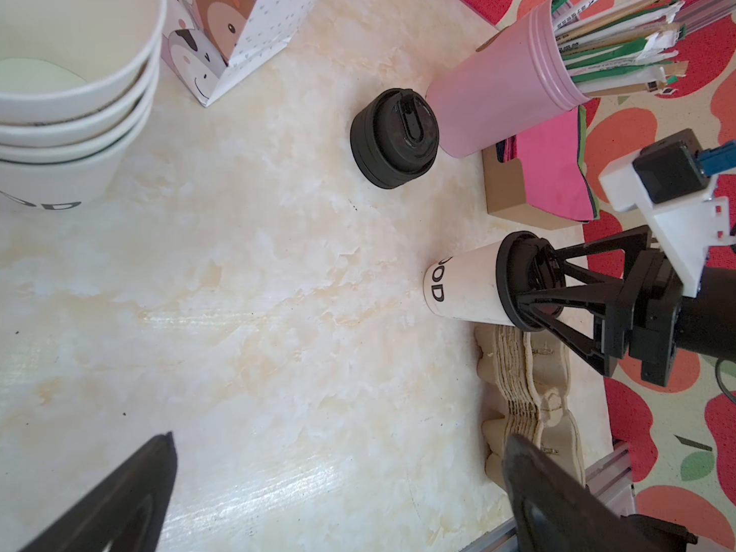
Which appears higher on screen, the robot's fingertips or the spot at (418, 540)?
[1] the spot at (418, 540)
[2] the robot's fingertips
2
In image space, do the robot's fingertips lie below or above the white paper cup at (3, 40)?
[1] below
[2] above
1
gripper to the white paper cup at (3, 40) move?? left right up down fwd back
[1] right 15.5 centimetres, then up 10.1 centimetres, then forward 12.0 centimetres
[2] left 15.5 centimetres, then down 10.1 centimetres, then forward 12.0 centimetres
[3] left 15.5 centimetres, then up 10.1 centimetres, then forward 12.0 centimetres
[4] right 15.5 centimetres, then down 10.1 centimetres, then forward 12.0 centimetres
3
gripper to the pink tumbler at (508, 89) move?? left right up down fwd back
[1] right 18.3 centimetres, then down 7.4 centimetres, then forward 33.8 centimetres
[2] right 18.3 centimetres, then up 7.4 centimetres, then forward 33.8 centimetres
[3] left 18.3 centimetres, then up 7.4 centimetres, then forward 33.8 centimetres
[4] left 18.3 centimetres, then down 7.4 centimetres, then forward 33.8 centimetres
2
